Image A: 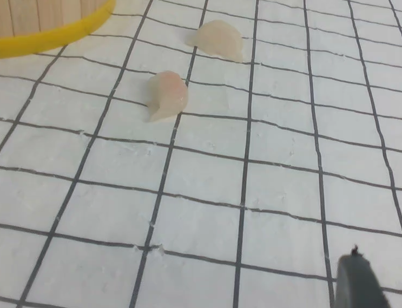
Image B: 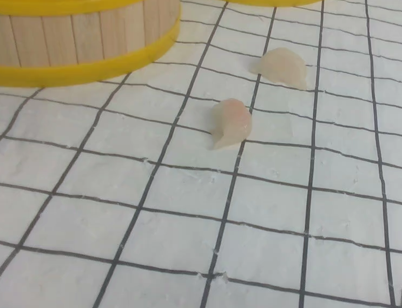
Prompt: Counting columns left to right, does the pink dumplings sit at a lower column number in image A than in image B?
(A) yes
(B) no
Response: (A)

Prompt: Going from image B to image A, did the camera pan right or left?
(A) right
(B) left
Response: (A)

